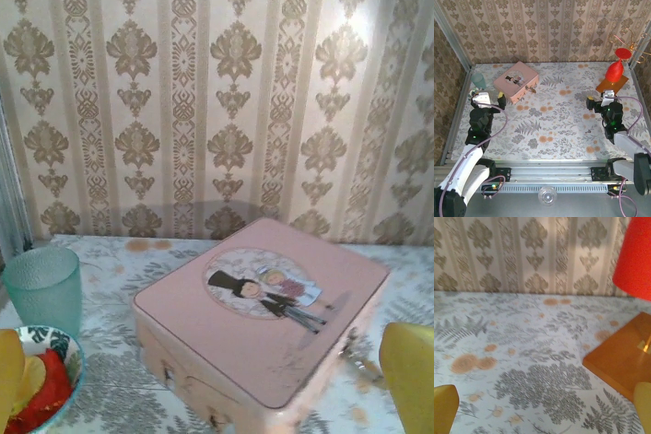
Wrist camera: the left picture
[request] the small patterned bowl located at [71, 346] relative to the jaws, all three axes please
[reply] The small patterned bowl located at [71, 346] is 12.1 centimetres to the left, 19.6 centimetres down and 18.5 centimetres forward.
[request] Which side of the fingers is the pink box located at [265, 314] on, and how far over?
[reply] 6.5 centimetres to the right, approximately.
